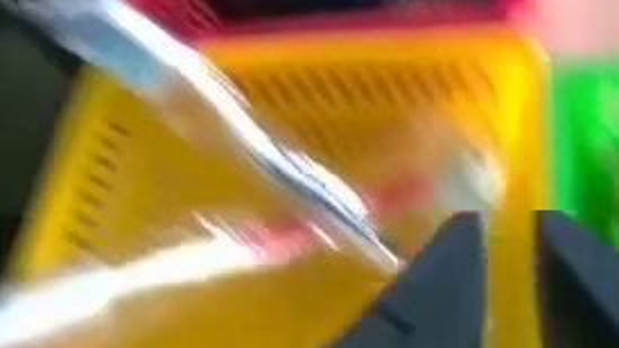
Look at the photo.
- closer one (the point at (211,80), the point at (405,281)): point at (405,281)
- closer one (the point at (190,337), the point at (378,326)): point at (378,326)
- sensor-to-point at (134,68) distance (mm): 244
